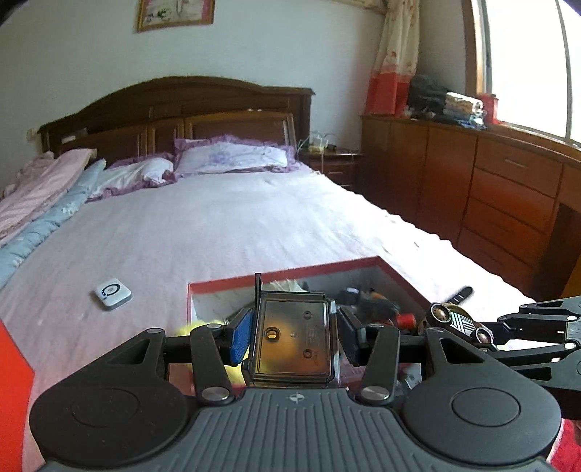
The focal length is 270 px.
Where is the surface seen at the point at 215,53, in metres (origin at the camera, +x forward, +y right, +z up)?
(1.463, -0.562, 1.354)

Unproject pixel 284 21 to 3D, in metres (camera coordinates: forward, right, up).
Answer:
(1.488, -0.093, 1.686)

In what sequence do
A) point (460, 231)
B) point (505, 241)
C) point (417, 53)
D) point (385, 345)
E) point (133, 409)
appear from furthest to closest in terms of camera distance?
point (417, 53), point (460, 231), point (505, 241), point (385, 345), point (133, 409)

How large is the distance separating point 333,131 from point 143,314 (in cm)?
197.4

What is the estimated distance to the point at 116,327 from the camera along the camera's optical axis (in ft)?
1.167

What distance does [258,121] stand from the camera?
5.529 feet

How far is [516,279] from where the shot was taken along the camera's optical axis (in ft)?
3.240

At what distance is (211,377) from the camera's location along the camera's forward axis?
66 mm

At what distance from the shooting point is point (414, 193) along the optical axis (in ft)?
5.364

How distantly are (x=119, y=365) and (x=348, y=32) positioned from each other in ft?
7.968

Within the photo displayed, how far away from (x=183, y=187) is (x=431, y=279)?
1.093 meters

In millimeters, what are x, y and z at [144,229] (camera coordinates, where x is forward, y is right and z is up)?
(718, -454, 58)

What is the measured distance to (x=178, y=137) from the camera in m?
1.544

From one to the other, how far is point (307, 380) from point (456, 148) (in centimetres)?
154.9

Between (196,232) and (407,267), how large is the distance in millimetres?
531

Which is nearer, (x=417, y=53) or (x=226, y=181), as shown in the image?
(x=226, y=181)

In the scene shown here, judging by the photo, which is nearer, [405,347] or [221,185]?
[405,347]

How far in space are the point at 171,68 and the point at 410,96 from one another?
1714mm

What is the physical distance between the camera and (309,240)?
669 mm

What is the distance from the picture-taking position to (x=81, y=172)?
3.745 ft

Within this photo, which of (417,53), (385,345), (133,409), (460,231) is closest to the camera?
(133,409)

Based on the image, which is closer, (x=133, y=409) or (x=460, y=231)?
(x=133, y=409)

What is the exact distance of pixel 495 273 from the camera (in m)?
1.108
